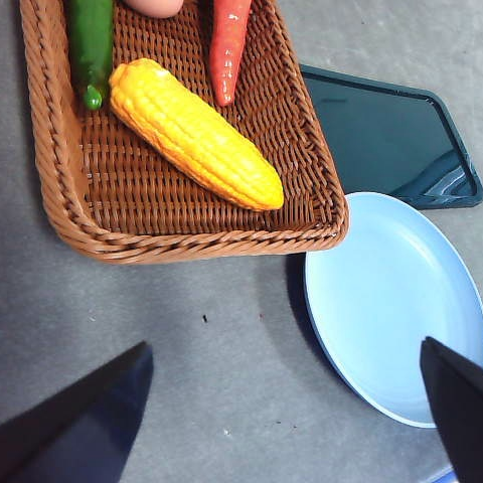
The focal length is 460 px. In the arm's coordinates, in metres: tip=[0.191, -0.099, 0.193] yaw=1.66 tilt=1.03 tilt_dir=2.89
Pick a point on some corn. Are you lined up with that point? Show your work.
Corn: pixel (195, 134)
Spot straight below the gripper: (133, 453)
Error right in the image ≈ -0.008 m, ignoring height (the point only appears right of the landing spot because of the viewpoint)
Error up in the image ≈ 0.183 m
Image right, in the arm's axes = (cos(yaw), sin(yaw)) = (cos(1.66), sin(1.66)) = (-0.089, 0.996)
Image up, in the arm's axes = (-sin(yaw), cos(yaw)) = (-0.996, -0.089)
Move = error right * image right + error up * image up = -0.008 * (-0.089, 0.996) + 0.183 * (-0.996, -0.089) = (-0.182, -0.024) m
New position = tip + move = (0.191, -0.099) + (-0.182, -0.024) = (0.009, -0.123) m
Distance to move = sqrt((-0.182)^2 + (-0.024)^2) = 0.184 m
Lined up (within 0.02 m)? 0.184 >= 0.02, so no
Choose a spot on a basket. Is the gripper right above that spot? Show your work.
Basket: pixel (60, 171)
Spot straight below the gripper: (133, 453)
Error right in the image ≈ -0.074 m
Error up in the image ≈ 0.115 m
Image right, in the arm's axes = (cos(yaw), sin(yaw)) = (cos(1.66), sin(1.66)) = (-0.089, 0.996)
Image up, in the arm's axes = (-sin(yaw), cos(yaw)) = (-0.996, -0.089)
Move = error right * image right + error up * image up = -0.074 * (-0.089, 0.996) + 0.115 * (-0.996, -0.089) = (-0.108, -0.084) m
New position = tip + move = (0.191, -0.099) + (-0.108, -0.084) = (0.083, -0.183) m
Distance to move = sqrt((-0.108)^2 + (-0.084)^2) = 0.137 m
Lined up (within 0.02 m)? 0.137 >= 0.02, so no
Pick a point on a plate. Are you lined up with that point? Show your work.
Plate: pixel (396, 303)
Spot straight below the gripper: (133, 453)
Error right in the image ≈ 0.208 m
Error up in the image ≈ 0.137 m
Image right, in the arm's axes = (cos(yaw), sin(yaw)) = (cos(1.66), sin(1.66)) = (-0.089, 0.996)
Image up, in the arm's axes = (-sin(yaw), cos(yaw)) = (-0.996, -0.089)
Move = error right * image right + error up * image up = 0.208 * (-0.089, 0.996) + 0.137 * (-0.996, -0.089) = (-0.155, 0.195) m
New position = tip + move = (0.191, -0.099) + (-0.155, 0.195) = (0.036, 0.096) m
Distance to move = sqrt((-0.155)^2 + 0.195^2) = 0.249 m
Lined up (within 0.02 m)? 0.249 >= 0.02, so no
